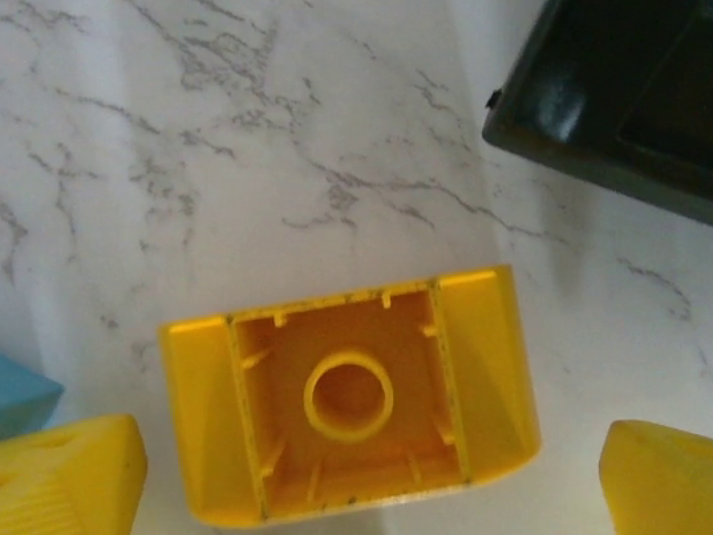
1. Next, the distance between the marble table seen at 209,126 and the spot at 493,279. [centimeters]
6.1 cm.
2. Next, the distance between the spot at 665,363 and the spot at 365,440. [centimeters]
6.0 cm.
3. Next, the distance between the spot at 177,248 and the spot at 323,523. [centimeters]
5.9 cm.
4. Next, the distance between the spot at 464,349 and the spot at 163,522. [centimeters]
6.7 cm.
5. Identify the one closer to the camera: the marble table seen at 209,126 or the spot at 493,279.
The spot at 493,279.
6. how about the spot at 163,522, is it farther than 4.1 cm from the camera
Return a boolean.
True
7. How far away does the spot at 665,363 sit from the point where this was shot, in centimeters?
9.9 cm.
